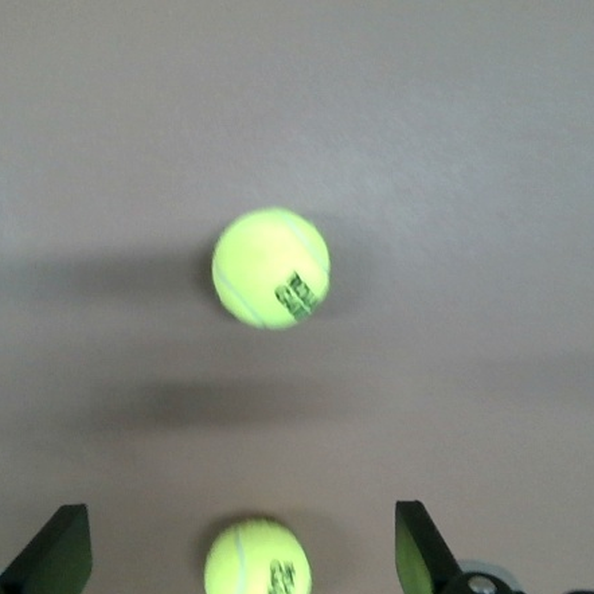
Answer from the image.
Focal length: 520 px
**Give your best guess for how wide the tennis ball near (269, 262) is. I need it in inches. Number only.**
2.6

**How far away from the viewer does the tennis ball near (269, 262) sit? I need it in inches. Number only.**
11.1

